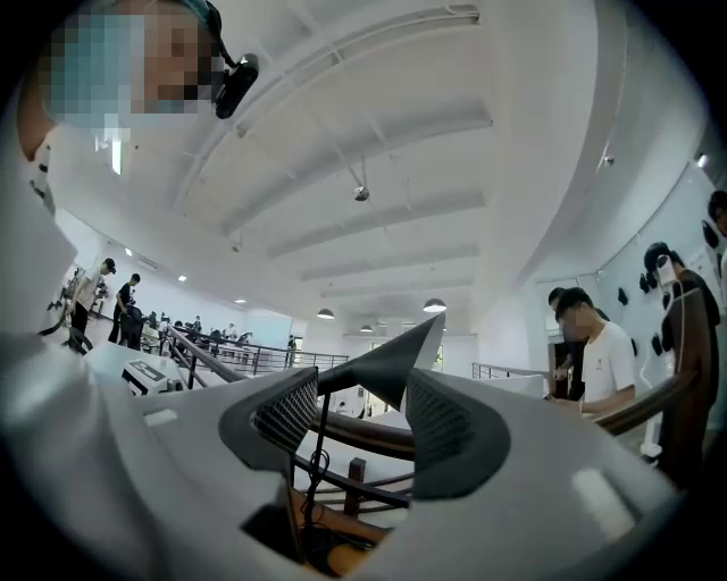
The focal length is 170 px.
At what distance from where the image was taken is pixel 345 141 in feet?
6.456

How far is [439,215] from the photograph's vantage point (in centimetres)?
289.4

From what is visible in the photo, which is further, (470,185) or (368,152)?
(470,185)

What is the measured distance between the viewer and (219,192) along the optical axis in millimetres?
2703

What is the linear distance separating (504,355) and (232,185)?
6501 millimetres

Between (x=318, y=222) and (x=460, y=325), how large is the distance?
6516mm

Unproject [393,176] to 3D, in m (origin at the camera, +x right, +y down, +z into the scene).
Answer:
(0.559, -1.745, 2.471)

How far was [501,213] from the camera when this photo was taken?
194.8 cm

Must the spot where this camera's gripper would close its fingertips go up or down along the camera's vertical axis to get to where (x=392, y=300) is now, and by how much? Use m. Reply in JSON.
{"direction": "down", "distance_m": 0.550}

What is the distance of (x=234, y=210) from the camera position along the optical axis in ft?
10.631

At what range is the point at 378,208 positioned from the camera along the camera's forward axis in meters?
3.157

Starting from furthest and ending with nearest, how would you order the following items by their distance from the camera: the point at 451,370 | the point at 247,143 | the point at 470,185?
the point at 451,370, the point at 470,185, the point at 247,143

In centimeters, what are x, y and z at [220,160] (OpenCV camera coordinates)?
(-234.2, -211.5, 205.8)

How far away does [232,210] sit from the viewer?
3.230 meters

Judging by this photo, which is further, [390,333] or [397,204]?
[390,333]

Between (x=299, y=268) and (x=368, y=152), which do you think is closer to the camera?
(x=368, y=152)

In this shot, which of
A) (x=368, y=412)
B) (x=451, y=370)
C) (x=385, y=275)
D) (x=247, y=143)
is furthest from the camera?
(x=368, y=412)

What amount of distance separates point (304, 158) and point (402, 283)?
441.0 centimetres

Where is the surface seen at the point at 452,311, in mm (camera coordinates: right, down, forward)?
(3944, 1128, 6654)

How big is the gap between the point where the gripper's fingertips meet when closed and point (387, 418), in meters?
2.160

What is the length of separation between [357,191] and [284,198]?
165.1 centimetres

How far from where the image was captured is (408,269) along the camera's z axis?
4739 mm

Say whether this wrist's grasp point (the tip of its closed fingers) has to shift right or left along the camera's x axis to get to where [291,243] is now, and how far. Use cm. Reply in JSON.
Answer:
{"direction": "left", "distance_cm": 181.8}

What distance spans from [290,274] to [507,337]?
21.097 ft

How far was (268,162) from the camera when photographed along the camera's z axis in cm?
225.3

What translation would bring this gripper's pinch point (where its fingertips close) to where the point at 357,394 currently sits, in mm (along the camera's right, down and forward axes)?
(-68, 5136, 7203)

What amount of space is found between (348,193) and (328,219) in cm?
83.9
